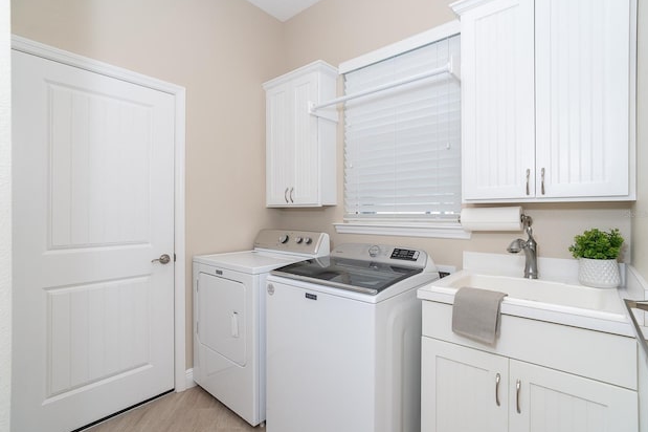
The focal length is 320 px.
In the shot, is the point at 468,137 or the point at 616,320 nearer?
the point at 616,320

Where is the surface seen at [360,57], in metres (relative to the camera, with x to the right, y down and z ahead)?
(0.28, -1.22, 2.43)

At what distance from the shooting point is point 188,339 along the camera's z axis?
2.41m

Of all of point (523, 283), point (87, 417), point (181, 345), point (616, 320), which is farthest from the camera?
point (181, 345)

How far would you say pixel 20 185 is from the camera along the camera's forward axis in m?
1.70

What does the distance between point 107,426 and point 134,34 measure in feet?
8.21

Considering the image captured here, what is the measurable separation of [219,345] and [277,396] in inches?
23.8

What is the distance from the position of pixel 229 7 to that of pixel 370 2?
117 centimetres

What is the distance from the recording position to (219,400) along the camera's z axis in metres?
2.17

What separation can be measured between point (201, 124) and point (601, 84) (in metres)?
2.42

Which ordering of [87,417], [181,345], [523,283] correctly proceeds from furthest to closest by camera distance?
[181,345] > [87,417] > [523,283]

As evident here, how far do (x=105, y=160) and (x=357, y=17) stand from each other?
208 centimetres

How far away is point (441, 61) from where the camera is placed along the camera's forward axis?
2061 millimetres

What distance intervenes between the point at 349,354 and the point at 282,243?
125cm

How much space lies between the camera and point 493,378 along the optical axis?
1.29 metres

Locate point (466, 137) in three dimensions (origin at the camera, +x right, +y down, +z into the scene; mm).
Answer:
(768, -421, 1709)

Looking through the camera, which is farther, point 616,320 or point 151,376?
point 151,376

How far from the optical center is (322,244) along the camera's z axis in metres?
2.39

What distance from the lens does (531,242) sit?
5.42 feet

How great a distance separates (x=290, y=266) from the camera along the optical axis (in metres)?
1.90

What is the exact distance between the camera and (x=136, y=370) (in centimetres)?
216

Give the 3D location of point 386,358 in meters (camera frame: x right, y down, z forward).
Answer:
(0.29, 0.65, 1.47)

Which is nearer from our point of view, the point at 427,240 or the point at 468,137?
the point at 468,137
